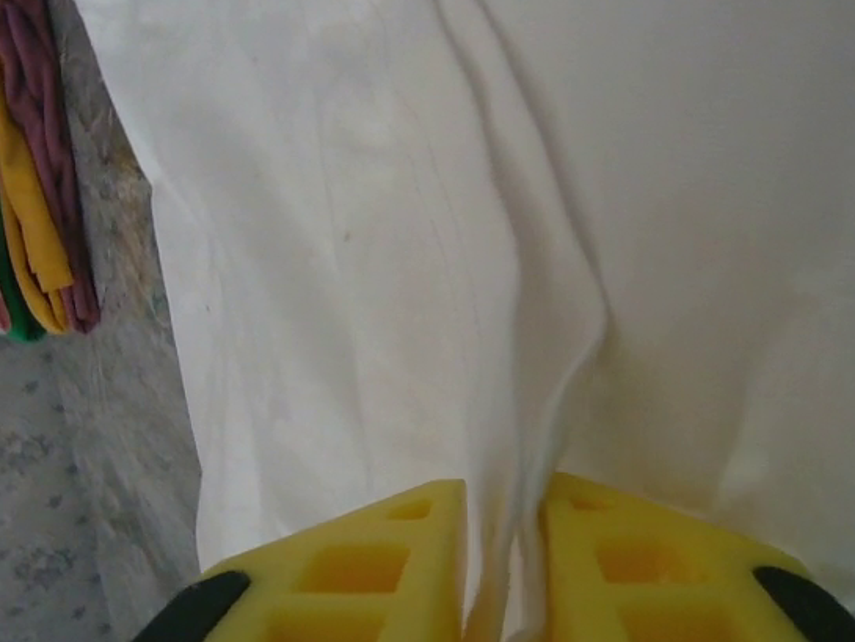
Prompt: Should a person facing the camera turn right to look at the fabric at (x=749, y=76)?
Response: no

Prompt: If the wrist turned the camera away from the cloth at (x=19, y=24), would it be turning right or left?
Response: right

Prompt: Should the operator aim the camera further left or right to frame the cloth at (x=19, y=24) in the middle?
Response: left

